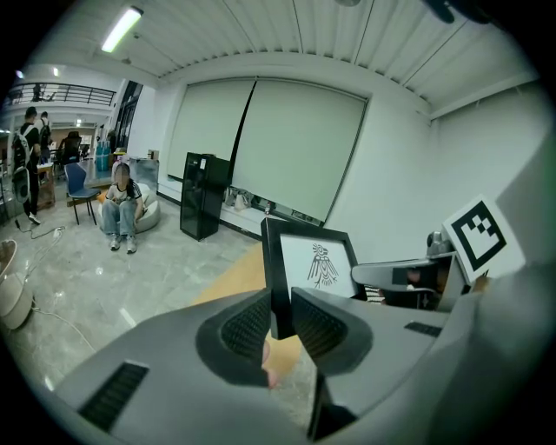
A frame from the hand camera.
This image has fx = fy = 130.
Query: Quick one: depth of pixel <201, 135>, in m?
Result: 1.99 metres
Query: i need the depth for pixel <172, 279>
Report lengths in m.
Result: 0.93 metres
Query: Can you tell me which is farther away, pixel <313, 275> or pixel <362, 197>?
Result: pixel <362, 197>
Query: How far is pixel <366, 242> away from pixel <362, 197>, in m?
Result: 0.64 metres
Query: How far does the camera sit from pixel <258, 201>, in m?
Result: 2.37 metres
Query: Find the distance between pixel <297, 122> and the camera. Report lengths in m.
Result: 1.61 metres
